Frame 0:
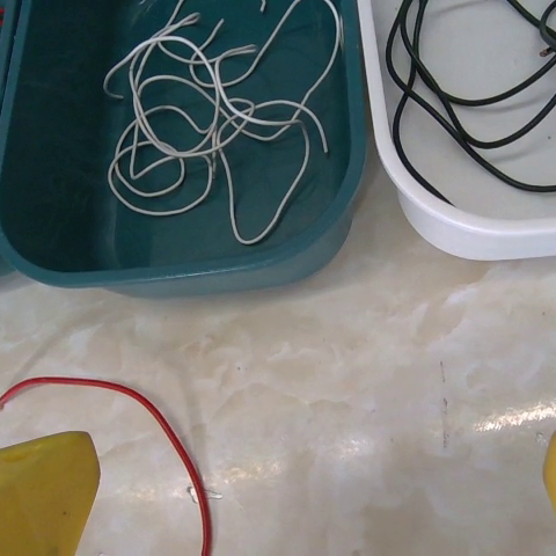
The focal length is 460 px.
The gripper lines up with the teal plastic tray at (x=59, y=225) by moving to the left.
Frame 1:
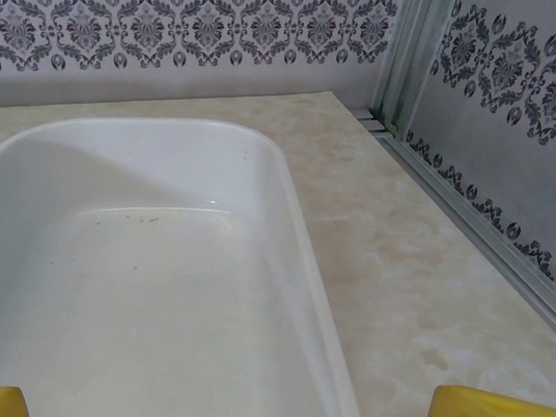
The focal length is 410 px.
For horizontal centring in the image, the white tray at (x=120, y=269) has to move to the right.
